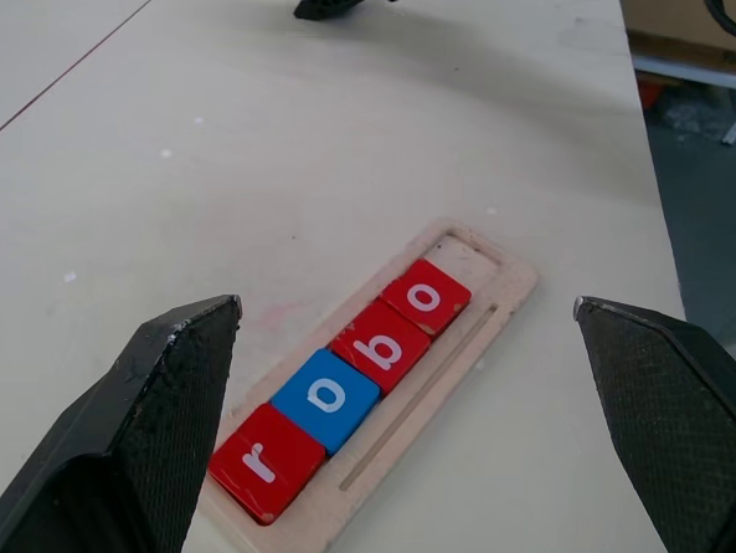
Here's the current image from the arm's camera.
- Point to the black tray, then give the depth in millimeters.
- I don't see the black tray anywhere in the frame.
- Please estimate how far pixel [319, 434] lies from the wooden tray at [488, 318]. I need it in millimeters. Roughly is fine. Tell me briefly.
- It's about 90 millimeters.
